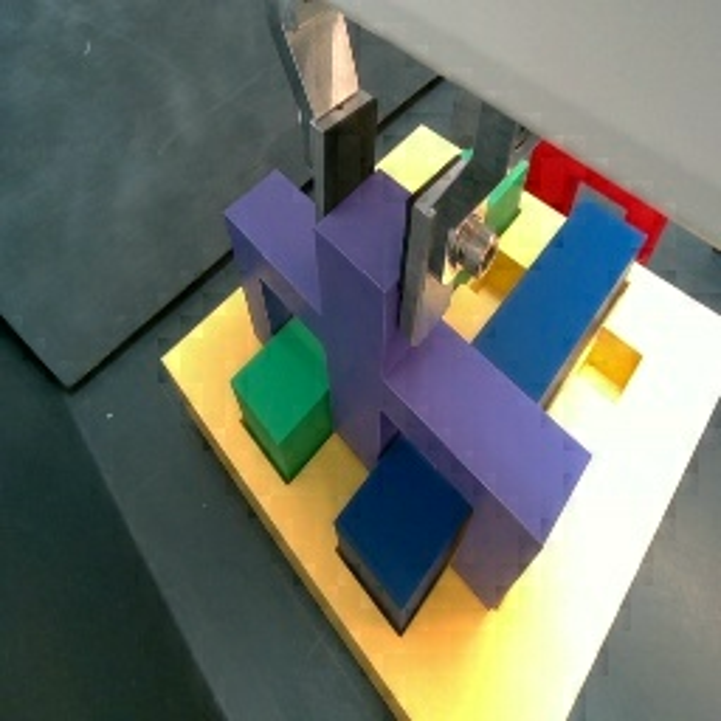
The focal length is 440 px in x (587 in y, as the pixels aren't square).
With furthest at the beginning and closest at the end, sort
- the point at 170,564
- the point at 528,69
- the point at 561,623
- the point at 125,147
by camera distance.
the point at 125,147
the point at 170,564
the point at 561,623
the point at 528,69

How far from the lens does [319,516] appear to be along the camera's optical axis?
20.5 cm

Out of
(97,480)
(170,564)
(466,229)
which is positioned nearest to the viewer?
(466,229)

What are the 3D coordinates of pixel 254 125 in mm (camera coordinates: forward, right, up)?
(361, -80, 147)

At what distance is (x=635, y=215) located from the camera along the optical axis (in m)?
0.284

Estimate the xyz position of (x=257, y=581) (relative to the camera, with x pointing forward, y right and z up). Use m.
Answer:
(0.245, -0.053, -0.091)

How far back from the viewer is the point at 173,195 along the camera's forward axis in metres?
0.333

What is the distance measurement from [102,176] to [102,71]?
0.055 m

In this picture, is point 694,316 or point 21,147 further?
point 21,147

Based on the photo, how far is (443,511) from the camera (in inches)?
6.72

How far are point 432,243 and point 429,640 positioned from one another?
0.127 m

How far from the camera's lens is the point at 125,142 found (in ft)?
1.039

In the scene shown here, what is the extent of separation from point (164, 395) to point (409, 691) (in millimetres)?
219

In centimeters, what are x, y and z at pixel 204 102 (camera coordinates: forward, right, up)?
(34.1, -11.5, 15.3)

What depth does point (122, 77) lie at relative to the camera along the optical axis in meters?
0.315

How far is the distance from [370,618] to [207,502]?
5.08 inches

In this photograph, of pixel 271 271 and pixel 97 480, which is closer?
pixel 271 271

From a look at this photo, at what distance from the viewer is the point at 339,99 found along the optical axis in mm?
131

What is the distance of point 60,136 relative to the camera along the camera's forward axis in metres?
0.298

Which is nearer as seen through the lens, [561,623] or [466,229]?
[466,229]

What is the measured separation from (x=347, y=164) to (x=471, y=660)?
5.83 inches

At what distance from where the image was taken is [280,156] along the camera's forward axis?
1.224ft

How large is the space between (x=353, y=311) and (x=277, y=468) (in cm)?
9.9
